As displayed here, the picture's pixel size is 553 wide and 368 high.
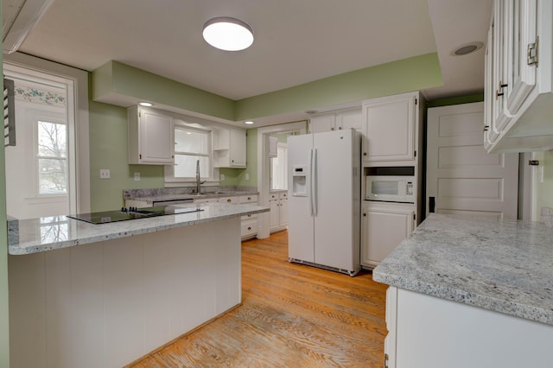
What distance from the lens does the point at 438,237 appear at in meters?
1.32

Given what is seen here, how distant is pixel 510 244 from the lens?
1.18m

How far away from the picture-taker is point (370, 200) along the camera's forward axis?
320 cm

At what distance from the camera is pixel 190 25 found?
7.22ft

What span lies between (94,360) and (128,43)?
8.60ft

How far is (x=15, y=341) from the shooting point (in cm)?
121

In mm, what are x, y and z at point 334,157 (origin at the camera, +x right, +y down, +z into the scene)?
(714, -323, 3127)

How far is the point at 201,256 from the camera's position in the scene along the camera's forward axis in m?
1.99

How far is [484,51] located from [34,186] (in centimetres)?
560

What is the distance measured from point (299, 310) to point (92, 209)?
2.71m

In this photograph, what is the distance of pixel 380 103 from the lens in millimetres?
3014

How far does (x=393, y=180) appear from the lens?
305 cm

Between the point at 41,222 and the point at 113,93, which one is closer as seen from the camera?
the point at 41,222

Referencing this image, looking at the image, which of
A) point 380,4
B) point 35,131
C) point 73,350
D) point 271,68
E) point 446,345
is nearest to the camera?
point 446,345

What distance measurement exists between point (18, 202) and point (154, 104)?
248 cm

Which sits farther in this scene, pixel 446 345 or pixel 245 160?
pixel 245 160

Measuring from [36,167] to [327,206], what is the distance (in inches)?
169

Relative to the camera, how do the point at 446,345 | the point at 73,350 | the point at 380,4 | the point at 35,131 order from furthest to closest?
1. the point at 35,131
2. the point at 380,4
3. the point at 73,350
4. the point at 446,345

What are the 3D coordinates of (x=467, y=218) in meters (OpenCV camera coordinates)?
(1.48, 0.26, 1.98)

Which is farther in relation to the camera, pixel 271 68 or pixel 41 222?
pixel 271 68

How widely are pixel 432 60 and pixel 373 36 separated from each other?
806 millimetres

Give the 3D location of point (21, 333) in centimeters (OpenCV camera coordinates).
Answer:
(-122, 71, 122)

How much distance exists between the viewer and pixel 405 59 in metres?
2.83
